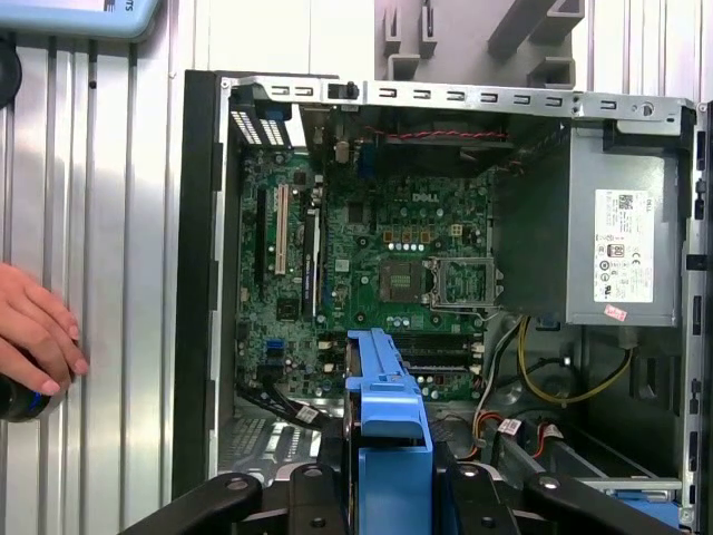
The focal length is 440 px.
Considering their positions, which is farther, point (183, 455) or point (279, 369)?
point (279, 369)

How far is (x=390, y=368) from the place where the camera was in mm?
179

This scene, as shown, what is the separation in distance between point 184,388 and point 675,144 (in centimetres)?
36.2

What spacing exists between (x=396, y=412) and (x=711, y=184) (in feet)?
0.986

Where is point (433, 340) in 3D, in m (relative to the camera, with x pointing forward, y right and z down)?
(0.434, 0.079, 0.067)

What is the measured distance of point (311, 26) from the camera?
456mm

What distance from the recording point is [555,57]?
16.50 inches

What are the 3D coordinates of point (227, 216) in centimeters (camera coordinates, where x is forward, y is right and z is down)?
(30.2, -8.6, -3.8)

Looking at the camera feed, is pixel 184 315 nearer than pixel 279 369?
Yes

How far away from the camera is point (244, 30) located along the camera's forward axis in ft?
1.488

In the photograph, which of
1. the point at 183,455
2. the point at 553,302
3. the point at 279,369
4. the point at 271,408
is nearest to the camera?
the point at 183,455

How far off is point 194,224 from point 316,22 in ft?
0.981

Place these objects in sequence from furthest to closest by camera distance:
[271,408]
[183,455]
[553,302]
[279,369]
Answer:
[279,369] > [271,408] > [553,302] > [183,455]

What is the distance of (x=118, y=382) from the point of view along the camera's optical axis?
0.445m

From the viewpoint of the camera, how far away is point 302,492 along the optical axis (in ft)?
0.334

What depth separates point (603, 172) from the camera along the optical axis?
11.98 inches

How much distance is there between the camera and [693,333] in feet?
0.972

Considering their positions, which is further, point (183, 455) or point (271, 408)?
point (271, 408)

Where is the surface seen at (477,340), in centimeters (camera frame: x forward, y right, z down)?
(43.3, 12.1, 6.7)

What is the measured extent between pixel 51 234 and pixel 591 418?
1.859 ft

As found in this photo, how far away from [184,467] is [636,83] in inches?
22.05

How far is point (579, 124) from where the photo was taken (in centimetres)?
30.1

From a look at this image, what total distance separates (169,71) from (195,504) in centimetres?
46.3
